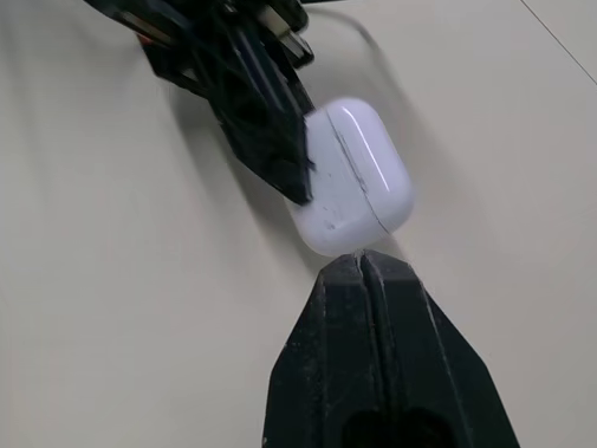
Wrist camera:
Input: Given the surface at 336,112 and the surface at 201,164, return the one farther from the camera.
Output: the surface at 201,164
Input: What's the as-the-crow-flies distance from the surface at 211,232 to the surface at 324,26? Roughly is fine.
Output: 16 cm
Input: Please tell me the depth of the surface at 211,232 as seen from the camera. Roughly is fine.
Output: 21 cm
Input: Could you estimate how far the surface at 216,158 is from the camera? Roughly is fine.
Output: 22 cm
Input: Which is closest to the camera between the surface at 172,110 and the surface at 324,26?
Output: the surface at 172,110
